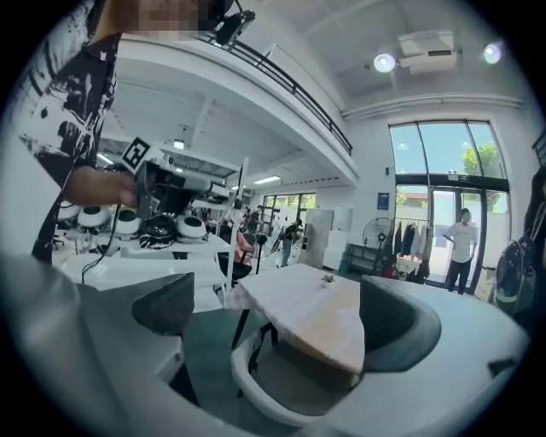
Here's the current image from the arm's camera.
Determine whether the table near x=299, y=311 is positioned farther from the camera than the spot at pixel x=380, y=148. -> no
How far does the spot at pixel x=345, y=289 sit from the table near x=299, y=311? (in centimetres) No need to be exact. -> 43 centimetres
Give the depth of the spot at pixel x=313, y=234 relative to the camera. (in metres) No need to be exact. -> 4.03 metres
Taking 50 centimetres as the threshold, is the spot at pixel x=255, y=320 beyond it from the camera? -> yes
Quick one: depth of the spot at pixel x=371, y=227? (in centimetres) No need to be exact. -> 312 centimetres
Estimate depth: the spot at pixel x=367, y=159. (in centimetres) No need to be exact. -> 335 centimetres
